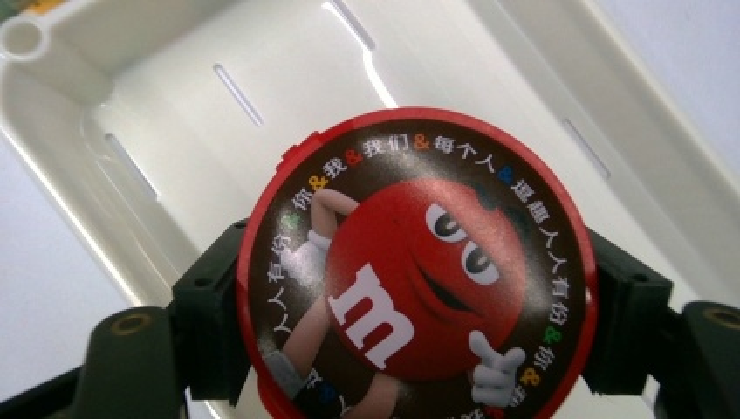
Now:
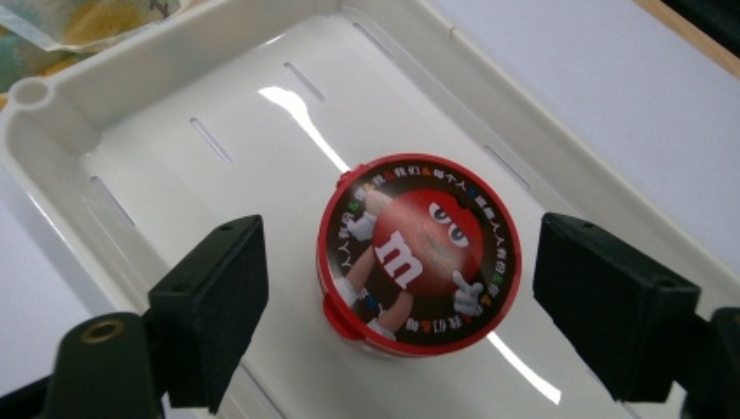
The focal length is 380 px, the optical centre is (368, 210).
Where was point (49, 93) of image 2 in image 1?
[44, 39]
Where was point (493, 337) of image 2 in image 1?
hidden
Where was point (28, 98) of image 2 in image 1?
[20, 46]
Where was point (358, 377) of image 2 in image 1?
hidden
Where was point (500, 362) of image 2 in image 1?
hidden
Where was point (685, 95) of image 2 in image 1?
out of view
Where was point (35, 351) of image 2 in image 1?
[65, 320]
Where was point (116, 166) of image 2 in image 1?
[131, 122]
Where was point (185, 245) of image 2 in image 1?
[210, 219]
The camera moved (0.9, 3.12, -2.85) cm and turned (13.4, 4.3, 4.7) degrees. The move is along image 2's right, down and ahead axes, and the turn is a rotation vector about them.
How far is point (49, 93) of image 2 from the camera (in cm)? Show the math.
Match in image 1: (44, 39)
Lens distortion: small
With the camera's turn undone = (44, 39) rotated by (-13.4, -4.3, -4.7) degrees = (7, 157)
Shift in y = 157 - 93 = 64 px
Pixels from centre = 157 - 210 = -53 px
Depth = (focal length × move down - pixels from centre × move ahead) / shift = (380 × 3.12 - (-53) × (-2.85)) / 64 = (1185.6 - 151.05) / 64 = 1034.55 / 64 = 16.2 cm
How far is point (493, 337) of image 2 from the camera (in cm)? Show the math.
Match in image 1: hidden, so can't triangulate
Depth by eye ≈ 18.5 cm
